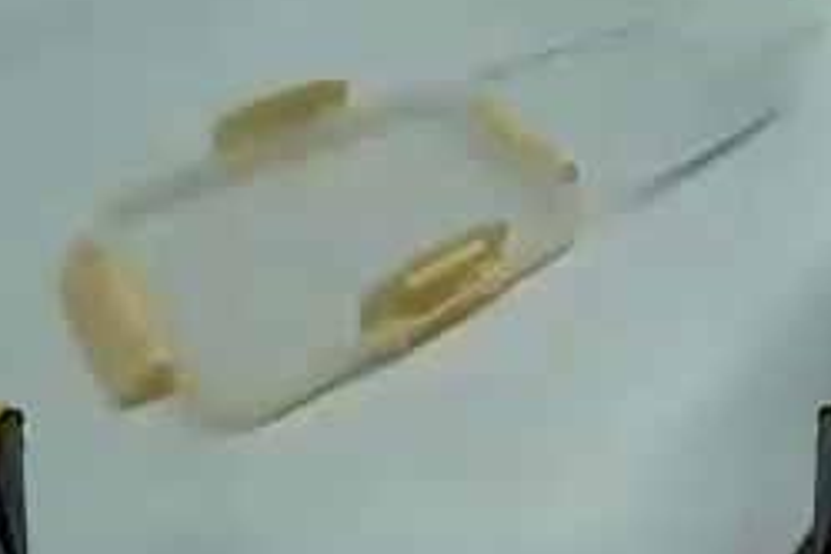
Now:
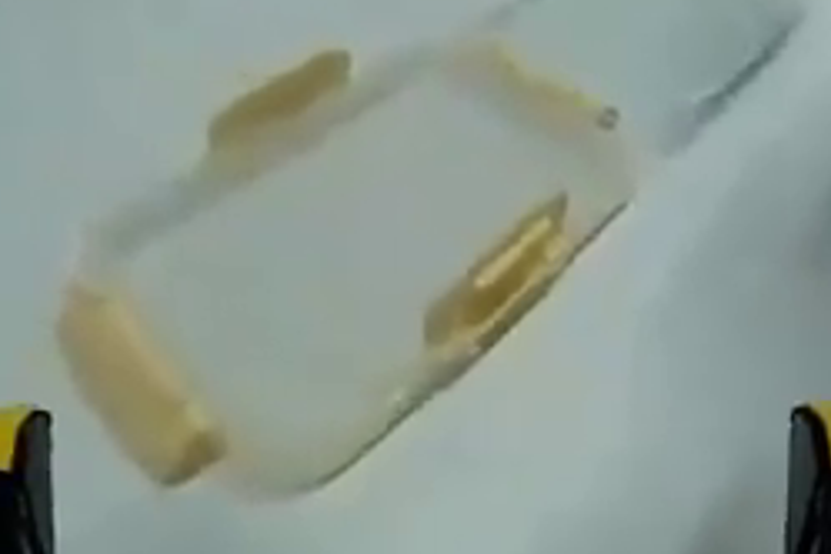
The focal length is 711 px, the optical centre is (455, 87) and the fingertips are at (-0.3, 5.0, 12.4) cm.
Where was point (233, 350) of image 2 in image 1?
[202, 310]
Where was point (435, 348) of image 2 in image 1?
[369, 333]
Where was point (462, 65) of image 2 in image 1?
[453, 110]
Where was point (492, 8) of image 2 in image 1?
[491, 64]
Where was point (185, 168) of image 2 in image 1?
[189, 161]
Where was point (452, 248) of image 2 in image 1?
[404, 258]
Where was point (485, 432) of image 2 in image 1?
[401, 410]
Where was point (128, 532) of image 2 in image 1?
[83, 440]
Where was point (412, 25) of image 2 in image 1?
[420, 68]
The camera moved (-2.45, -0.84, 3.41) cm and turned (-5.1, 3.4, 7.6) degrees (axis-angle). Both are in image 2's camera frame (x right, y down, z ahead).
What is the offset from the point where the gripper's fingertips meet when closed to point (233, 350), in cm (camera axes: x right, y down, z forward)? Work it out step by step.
In image 1: (202, 310)
Lens distortion: noticeable, but triangulation still works here
Corrected for the turn = (202, 310) rotated by (5.1, -3.4, -7.6) degrees = (189, 280)
Parallax in y = 280 - 350 = -70 px
Pixels from centre = 280 - 87 = 193 px
Depth = (focal length * move down - pixels from centre * move ahead) / parallax = (711 * (-0.84) - 193 * 3.41) / (-70) = (-597.24 - 658.13) / (-70) = -1255.37 / (-70) = 17.9 cm
Right of the camera ~ -6.1 cm
Down from the camera ~ 7.3 cm
From the fingertips = (right, down, depth) - fingertips = (-6.1, 7.3, 17.9) - (-0.3, 5.0, 12.4) = (-5.8, 2.3, 5.5) cm
Is that point where the fingertips would close? no
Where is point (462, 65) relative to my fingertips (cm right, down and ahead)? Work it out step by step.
In image 1: (453, 110)
Lens distortion: small
Corrected for the turn = (453, 110) rotated by (5.1, -3.4, -7.6) degrees = (410, 50)
Parallax in x = 410 - 462 = -52 px
Pixels from centre = 410 - 455 = -45 px
Depth = (focal length * move right - pixels from centre * move ahead) / parallax = (711 * (-2.45) - (-45) * 3.41) / (-52) = (-1741.95 - (-153.45)) / (-52) = -1588.5 / (-52) = 30.5 cm
Right of the camera = (x - centre x) * depth / focal length = (462 - 455) * 30.5 / 711 = 0.3 cm
Down from the camera = (y - centre y) * depth / focal length = (65 - 87) * 30.5 / 711 = -0.9 cm
From the fingertips = (right, down, depth) - fingertips = (0.3, -0.9, 30.5) - (-0.3, 5.0, 12.4) = (0.6, -5.9, 18.1) cm
Is that point where the fingertips would close? no
